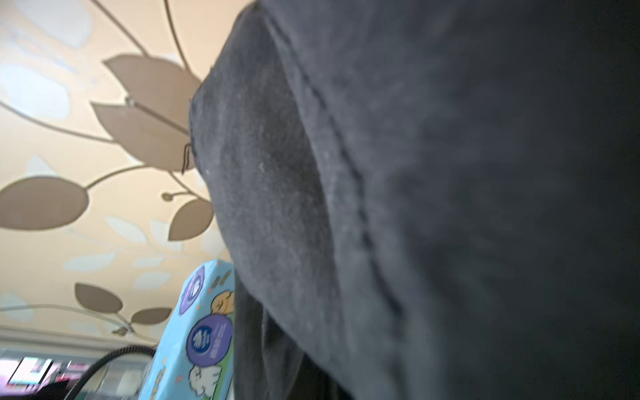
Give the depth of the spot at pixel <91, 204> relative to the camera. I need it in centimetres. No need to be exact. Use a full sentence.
In this image, the depth of the spot at pixel <91, 204> is roughly 36 cm.
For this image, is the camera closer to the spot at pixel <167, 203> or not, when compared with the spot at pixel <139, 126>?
no
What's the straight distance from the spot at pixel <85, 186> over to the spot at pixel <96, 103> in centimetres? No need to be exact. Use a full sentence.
The spot at pixel <96, 103> lies at a distance from the spot at pixel <85, 186> of about 13 cm.
